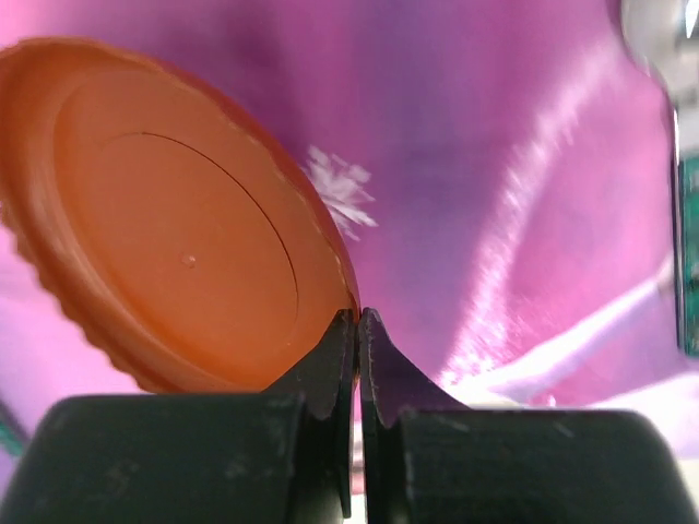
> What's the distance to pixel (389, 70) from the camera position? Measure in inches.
I'd estimate 7 inches.
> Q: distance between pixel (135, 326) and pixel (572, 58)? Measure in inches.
approx 9 inches
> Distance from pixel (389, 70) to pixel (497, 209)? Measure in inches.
Around 3 inches.
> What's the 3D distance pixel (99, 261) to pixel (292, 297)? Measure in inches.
My estimate is 4 inches.
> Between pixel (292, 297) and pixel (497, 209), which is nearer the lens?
Pixel (292, 297).
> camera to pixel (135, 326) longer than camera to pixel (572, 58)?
yes
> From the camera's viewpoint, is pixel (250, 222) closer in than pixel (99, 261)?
yes
